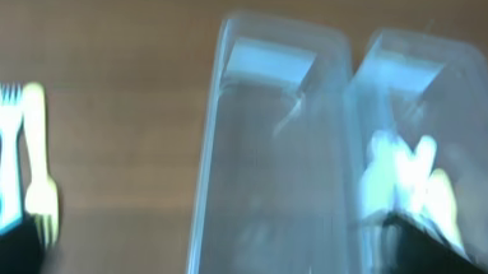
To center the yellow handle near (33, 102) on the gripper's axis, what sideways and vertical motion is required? Move the gripper 0.191 metres left and 0.129 metres down.
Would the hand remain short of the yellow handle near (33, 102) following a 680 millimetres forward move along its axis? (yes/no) No
